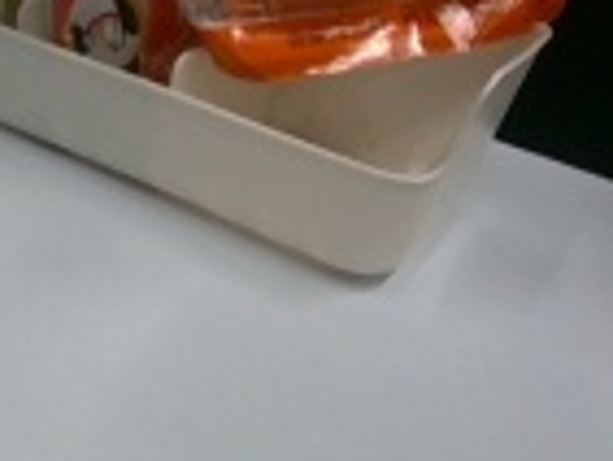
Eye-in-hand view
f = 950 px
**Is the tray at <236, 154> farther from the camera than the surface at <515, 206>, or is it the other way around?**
surface at <515, 206>

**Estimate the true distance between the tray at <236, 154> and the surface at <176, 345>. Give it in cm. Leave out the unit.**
9.2

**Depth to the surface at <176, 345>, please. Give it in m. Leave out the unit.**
0.321

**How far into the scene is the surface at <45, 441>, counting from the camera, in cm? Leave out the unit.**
26.5

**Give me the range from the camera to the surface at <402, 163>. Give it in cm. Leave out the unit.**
48.7

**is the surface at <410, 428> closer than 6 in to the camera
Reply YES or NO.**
NO

